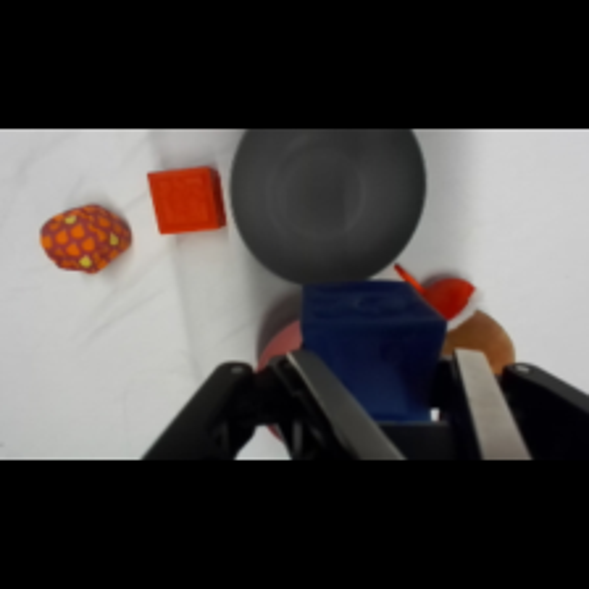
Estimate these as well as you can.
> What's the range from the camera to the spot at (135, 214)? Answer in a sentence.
The spot at (135, 214) sits 0.333 metres from the camera.
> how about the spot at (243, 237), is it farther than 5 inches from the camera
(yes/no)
Yes
